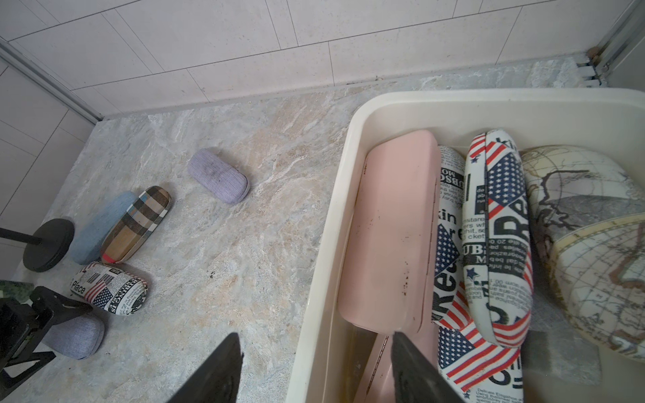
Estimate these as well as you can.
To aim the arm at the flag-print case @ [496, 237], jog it 4.9 inches right and 0.2 inches up.
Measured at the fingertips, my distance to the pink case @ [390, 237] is 4.3 inches.
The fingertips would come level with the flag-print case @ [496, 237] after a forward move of 2.8 inches.
